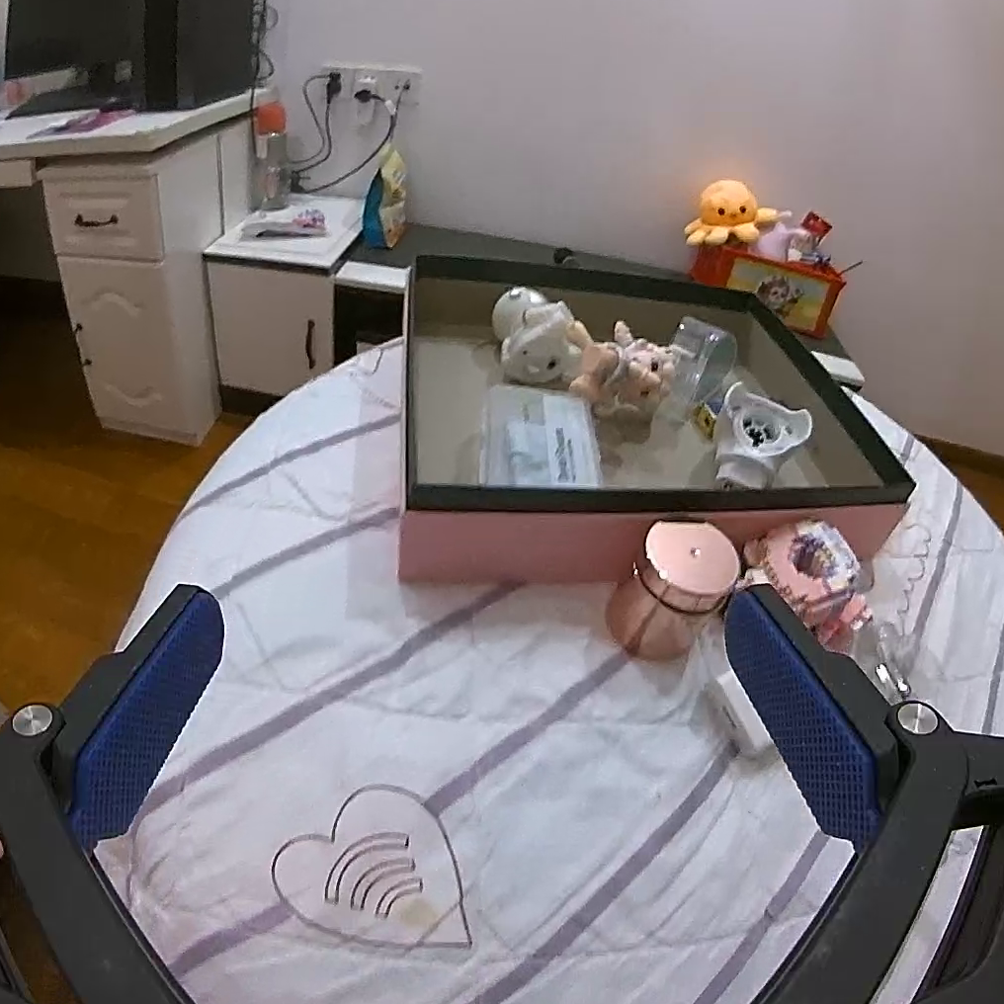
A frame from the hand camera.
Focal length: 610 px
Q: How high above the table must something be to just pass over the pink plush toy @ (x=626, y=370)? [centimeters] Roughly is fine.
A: 6 cm
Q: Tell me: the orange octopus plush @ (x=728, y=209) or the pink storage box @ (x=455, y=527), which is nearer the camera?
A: the pink storage box
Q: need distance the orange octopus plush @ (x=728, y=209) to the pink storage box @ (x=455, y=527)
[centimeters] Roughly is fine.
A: 121 cm
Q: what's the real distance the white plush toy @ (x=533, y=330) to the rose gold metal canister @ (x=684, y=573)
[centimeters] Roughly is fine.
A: 20 cm
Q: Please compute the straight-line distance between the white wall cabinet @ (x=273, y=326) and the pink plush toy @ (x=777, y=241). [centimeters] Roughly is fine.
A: 113 cm
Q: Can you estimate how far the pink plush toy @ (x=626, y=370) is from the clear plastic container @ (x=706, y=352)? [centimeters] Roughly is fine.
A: 7 cm
